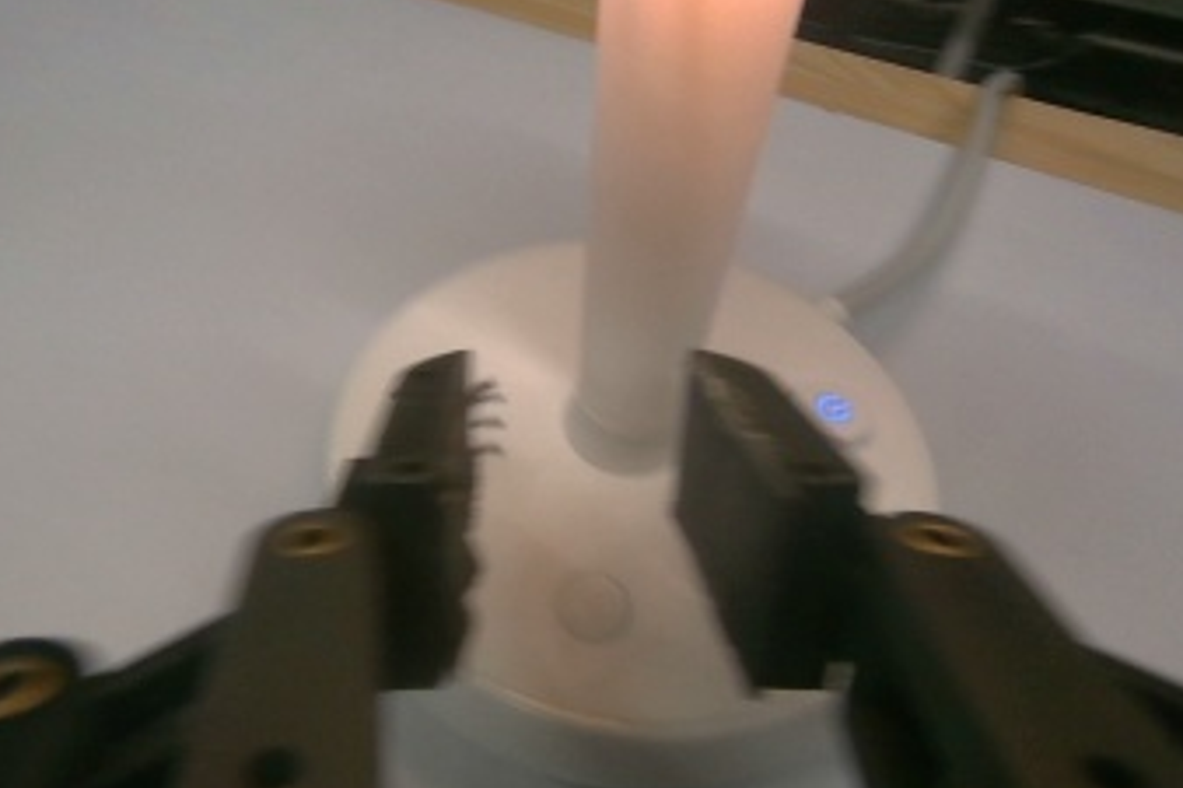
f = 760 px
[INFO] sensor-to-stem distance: 0.10 meters
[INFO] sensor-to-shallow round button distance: 0.12 meters
